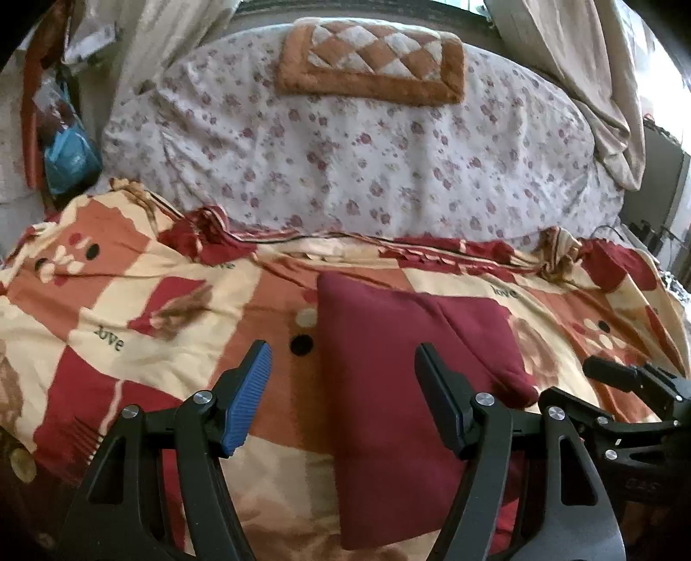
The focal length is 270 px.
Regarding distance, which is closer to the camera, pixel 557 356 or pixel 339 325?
pixel 339 325

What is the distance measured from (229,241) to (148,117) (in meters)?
0.45

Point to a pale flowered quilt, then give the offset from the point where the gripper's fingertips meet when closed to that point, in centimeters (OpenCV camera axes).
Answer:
(345, 147), offset (0.7, -29.9, 34.2)

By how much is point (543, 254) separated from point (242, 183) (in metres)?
0.69

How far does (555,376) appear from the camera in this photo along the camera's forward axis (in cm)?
25.7

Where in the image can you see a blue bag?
(69, 156)

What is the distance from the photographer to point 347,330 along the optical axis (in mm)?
233

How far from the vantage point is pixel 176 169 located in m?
0.47

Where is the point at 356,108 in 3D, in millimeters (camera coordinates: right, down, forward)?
(29, -352, 455)

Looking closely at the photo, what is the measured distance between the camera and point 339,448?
6.63 inches

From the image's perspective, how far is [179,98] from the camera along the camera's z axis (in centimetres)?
43.0

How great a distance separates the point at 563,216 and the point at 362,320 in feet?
2.09

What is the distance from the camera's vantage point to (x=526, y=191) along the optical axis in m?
0.50

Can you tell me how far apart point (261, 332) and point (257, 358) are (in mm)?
219

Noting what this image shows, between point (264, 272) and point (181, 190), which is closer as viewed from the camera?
point (264, 272)

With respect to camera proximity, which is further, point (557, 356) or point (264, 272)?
point (264, 272)

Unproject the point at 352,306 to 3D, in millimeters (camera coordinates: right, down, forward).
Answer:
(10, 23, 258)

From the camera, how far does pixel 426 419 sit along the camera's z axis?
173mm

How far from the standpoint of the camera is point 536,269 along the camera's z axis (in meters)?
0.48

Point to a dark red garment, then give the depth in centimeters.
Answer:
(405, 388), 19.4 centimeters
